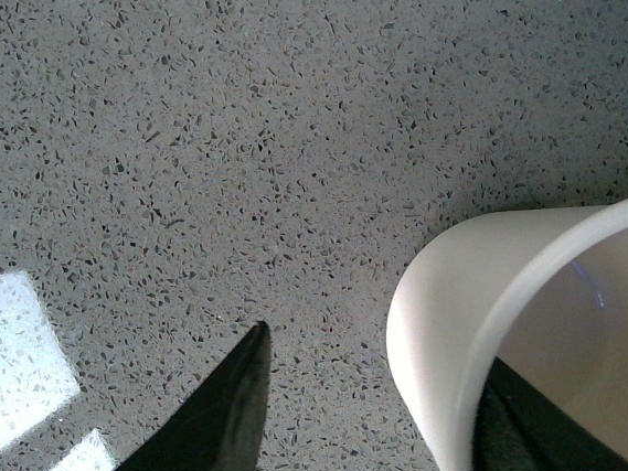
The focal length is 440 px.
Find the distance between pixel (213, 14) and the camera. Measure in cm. 16 centimeters
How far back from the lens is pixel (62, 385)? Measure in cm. 16 centimeters
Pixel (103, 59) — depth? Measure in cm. 15 centimeters
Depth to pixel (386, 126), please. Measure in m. 0.16 meters
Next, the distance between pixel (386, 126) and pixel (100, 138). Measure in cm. 10 centimeters
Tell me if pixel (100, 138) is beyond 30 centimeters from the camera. nope
